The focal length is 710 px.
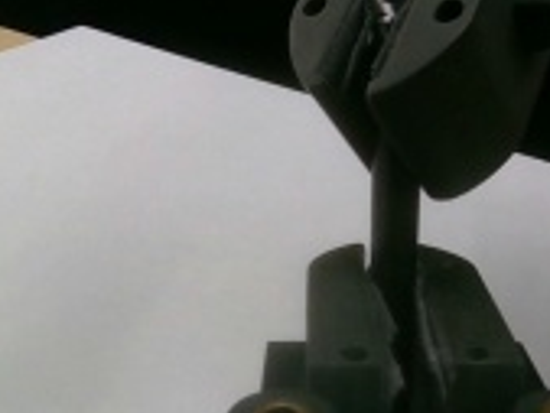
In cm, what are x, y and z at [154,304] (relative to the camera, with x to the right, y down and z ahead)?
(-4.9, 4.0, 29.2)

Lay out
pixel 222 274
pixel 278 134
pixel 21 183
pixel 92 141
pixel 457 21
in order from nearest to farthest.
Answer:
pixel 457 21
pixel 222 274
pixel 21 183
pixel 92 141
pixel 278 134

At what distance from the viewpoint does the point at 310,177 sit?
40.9 centimetres

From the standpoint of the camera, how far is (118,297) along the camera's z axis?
292 millimetres

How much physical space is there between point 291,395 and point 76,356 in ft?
0.67

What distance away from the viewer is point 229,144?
43.2cm

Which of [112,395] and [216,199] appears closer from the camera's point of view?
[112,395]

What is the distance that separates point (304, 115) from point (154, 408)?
0.28m

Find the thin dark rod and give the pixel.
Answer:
(388, 219)

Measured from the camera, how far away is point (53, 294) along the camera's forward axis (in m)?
0.29

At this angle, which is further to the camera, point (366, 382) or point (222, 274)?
point (222, 274)

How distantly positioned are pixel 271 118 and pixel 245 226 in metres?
0.14

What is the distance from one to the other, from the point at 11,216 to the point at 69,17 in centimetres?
100.1

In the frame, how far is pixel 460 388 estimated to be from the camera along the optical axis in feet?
0.24

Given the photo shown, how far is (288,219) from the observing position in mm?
365

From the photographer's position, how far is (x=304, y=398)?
71mm

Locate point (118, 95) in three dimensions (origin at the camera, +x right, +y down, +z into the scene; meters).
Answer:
(-0.100, -0.071, 0.473)

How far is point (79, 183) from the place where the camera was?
0.37m
